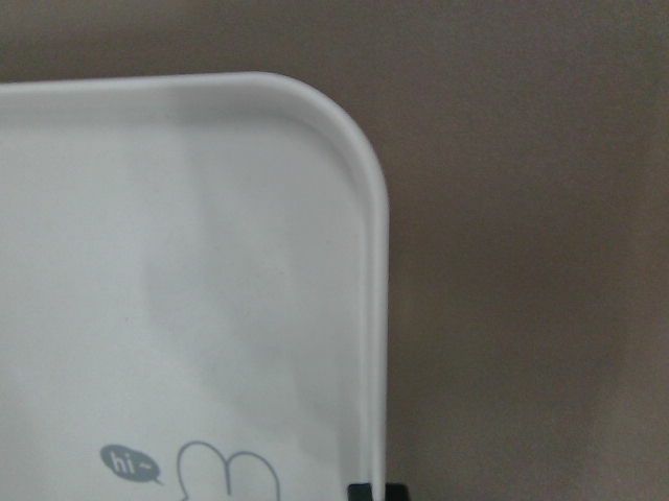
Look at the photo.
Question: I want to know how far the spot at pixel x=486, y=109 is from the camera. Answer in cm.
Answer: 16.7

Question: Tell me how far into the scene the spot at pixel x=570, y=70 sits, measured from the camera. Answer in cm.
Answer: 15.8

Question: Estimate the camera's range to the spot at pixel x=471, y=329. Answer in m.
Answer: 0.187

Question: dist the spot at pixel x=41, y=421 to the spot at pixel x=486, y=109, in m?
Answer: 0.244

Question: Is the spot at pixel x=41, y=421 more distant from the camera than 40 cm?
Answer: No.

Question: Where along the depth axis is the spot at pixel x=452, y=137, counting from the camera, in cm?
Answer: 17.1

